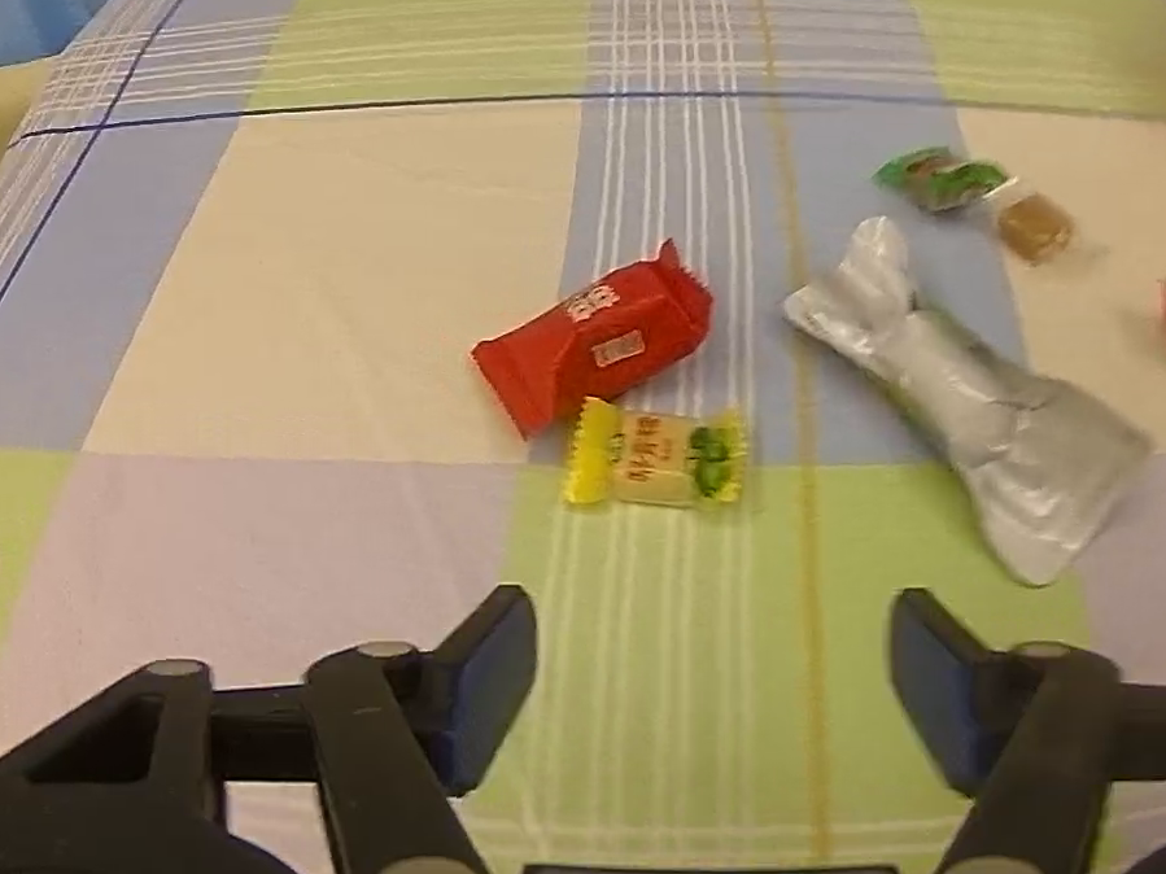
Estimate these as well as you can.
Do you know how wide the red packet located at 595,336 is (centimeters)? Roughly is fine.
3 centimeters
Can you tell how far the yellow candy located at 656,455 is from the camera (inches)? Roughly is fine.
10 inches
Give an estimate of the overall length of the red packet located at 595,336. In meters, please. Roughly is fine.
0.07 meters
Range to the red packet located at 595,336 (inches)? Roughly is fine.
10 inches
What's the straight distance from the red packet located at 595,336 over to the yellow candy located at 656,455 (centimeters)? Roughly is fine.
4 centimeters
